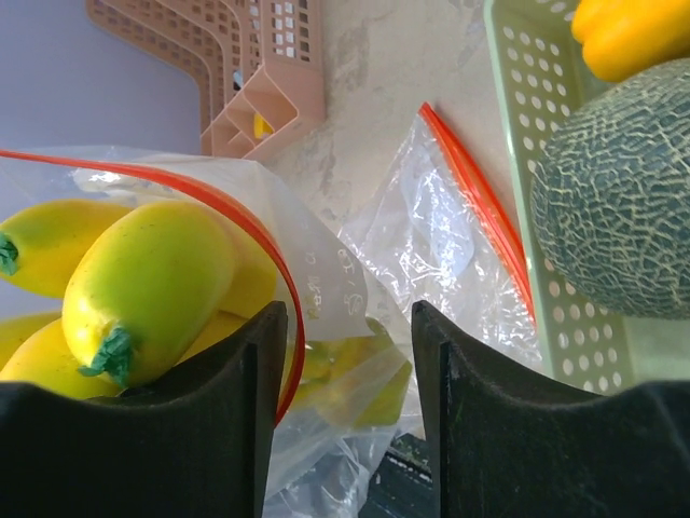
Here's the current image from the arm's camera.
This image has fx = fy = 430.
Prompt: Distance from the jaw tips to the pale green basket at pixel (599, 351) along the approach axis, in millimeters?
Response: 38 millimeters

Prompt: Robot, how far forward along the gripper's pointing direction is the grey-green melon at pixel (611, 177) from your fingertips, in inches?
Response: 1.9 inches

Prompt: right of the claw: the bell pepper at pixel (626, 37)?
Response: yes

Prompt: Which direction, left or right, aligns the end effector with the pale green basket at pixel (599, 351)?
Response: right

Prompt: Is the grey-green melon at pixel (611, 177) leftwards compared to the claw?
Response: no

